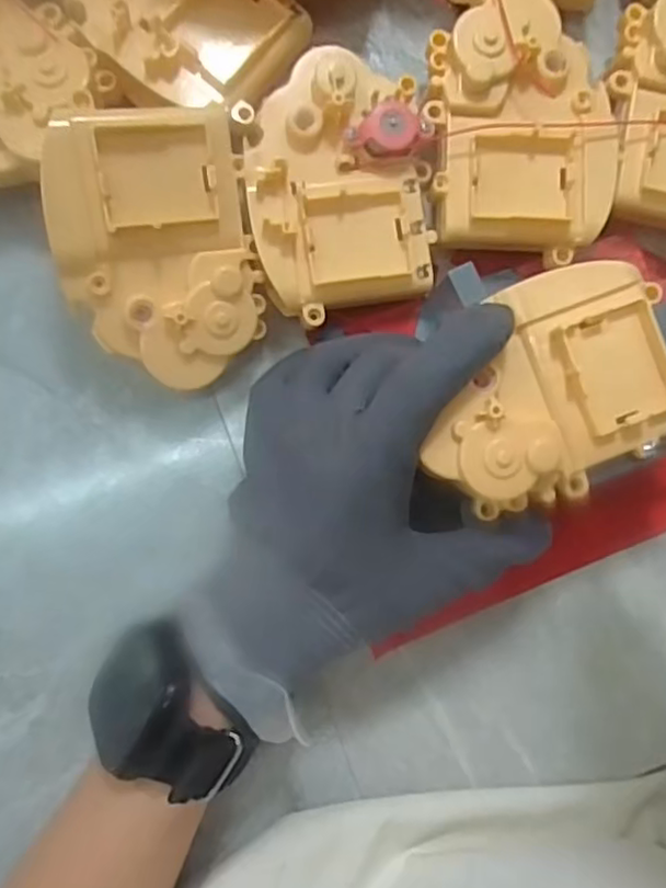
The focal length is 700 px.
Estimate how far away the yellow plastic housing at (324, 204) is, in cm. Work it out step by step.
Endpoints: (316, 46), (316, 328)
Real span ≈ 10.8 cm
Apparent span = 328 - 46 = 282 px
Distance = focal length × real span / apparent span = 700 × 10.8 / 282 = 26.8 cm
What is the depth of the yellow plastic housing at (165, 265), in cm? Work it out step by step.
Endpoints: (174, 106), (174, 390)
Real span ≈ 10.5 cm
Apparent span = 390 - 106 = 284 px
Distance = focal length × real span / apparent span = 700 × 10.5 / 284 = 25.9 cm
